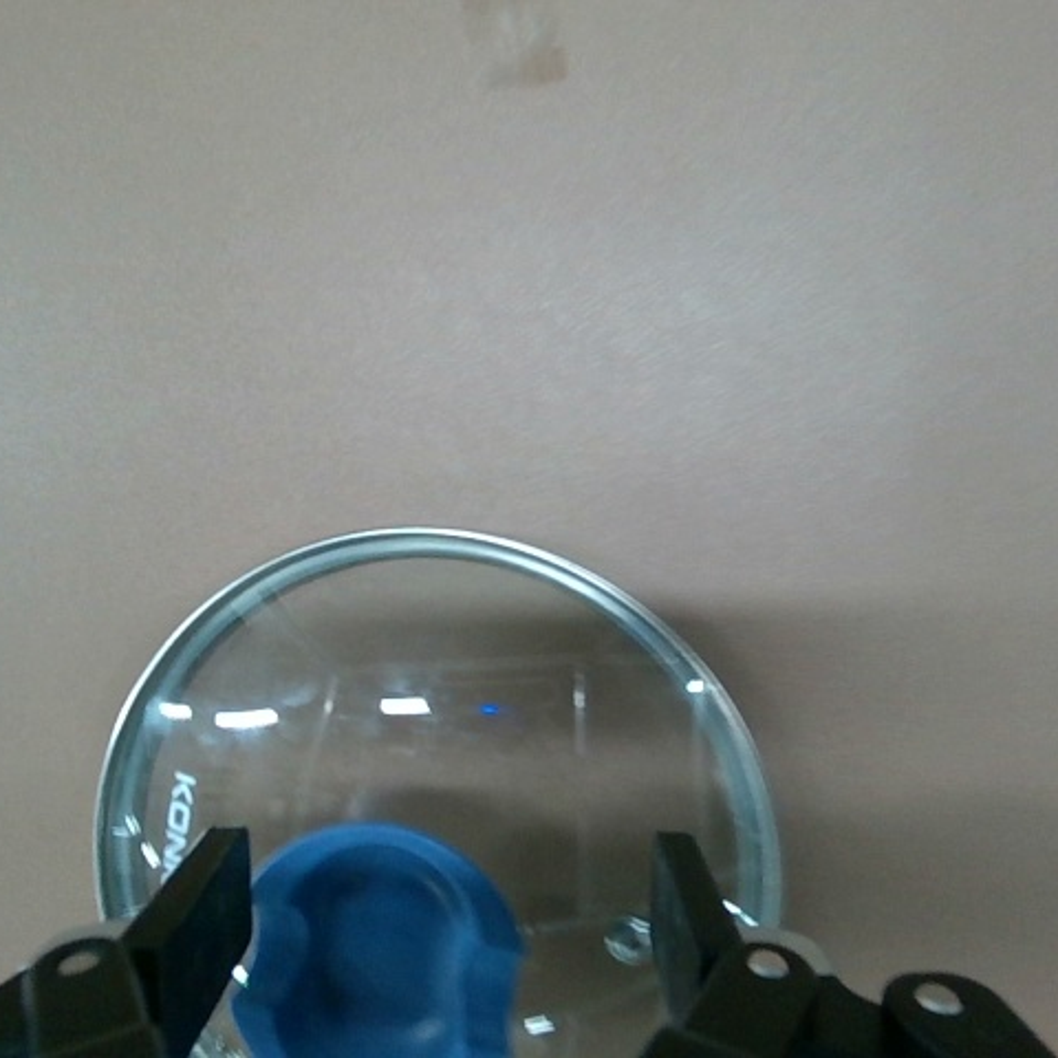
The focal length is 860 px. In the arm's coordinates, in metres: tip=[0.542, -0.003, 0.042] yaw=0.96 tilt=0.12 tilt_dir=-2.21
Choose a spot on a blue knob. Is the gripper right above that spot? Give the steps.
Blue knob: at (380, 937)
Going straight down, the gripper lands at: (458, 842)
Error right in the picture ≈ -0.016 m
Error up in the picture ≈ -0.019 m
Picture right, in the arm's axes = (cos(yaw), sin(yaw)) = (cos(0.96), sin(0.96)) = (0.574, 0.819)
Picture up, in the arm's axes = (-sin(yaw), cos(yaw)) = (-0.819, 0.574)
Move = error right × picture right + error up × picture up = -0.016 × (0.574, 0.819) + (-0.019) × (-0.819, 0.574) = (0.006, -0.024) m
Target = tip + move = (0.542, -0.003) + (0.006, -0.024) = (0.548, -0.027) m
Distance to move = √(0.006² + (-0.024)²) = 0.025 m
Lined up (within 0.02 m)? 0.025 ≥ 0.02, so no
